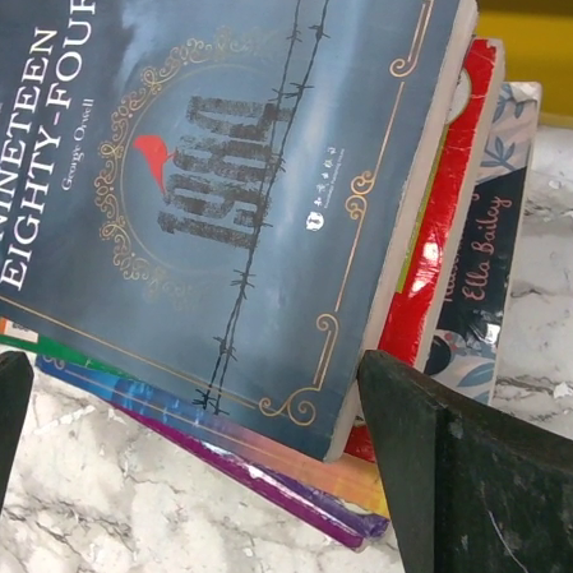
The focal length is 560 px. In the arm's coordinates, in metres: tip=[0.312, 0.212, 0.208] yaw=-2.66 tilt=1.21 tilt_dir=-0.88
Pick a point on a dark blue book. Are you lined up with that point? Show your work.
Dark blue book: pixel (190, 141)
Where the gripper would land if lowered straight down: (212, 366)
Error right in the image ≈ 0.000 m
Error up in the image ≈ 0.067 m
Image right, in the arm's axes = (cos(yaw), sin(yaw)) = (cos(-2.66), sin(-2.66)) = (-0.886, -0.463)
Image up, in the arm's axes = (-sin(yaw), cos(yaw)) = (0.463, -0.886)
Move = error right * image right + error up * image up = 0.000 * (-0.886, -0.463) + 0.067 * (0.463, -0.886) = (0.031, -0.059) m
Target = tip + move = (0.312, 0.212) + (0.031, -0.059) = (0.343, 0.153) m
Distance to move = sqrt(0.031^2 + (-0.059)^2) = 0.067 m
Lined up (within 0.02 m)? 0.067 >= 0.02, so no
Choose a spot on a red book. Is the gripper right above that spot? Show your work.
Red book: pixel (439, 225)
Where the gripper would land if lowered straight down: (212, 366)
Error right in the image ≈ 0.064 m
Error up in the image ≈ 0.038 m
Image right, in the arm's axes = (cos(yaw), sin(yaw)) = (cos(-2.66), sin(-2.66)) = (-0.886, -0.463)
Image up, in the arm's axes = (-sin(yaw), cos(yaw)) = (0.463, -0.886)
Move = error right * image right + error up * image up = 0.064 * (-0.886, -0.463) + 0.038 * (0.463, -0.886) = (-0.039, -0.063) m
Target = tip + move = (0.312, 0.212) + (-0.039, -0.063) = (0.273, 0.149) m
Distance to move = sqrt((-0.039)^2 + (-0.063)^2) = 0.074 m
Lined up (within 0.02 m)? 0.074 >= 0.02, so no
